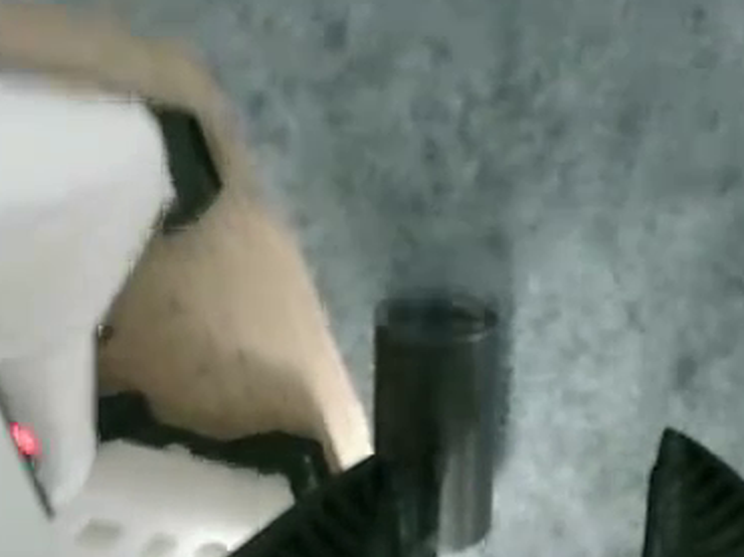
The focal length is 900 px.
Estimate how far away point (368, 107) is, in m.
0.13
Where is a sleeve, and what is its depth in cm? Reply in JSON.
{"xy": [439, 411], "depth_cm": 12.7}
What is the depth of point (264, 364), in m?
0.14
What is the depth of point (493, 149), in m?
0.13
